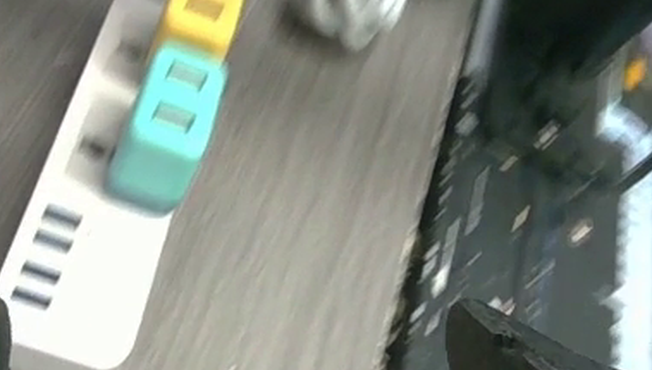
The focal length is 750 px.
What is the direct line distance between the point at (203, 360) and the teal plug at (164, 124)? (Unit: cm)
About 9.9 centimetres
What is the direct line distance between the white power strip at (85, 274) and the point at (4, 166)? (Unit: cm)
About 6.9 centimetres
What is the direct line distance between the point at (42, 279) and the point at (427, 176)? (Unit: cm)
About 20.3 centimetres
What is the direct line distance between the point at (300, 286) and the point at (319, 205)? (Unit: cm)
About 4.2 centimetres
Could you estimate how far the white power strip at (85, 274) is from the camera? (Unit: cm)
About 24.1 centimetres
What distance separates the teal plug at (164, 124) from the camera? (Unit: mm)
About 229 millimetres
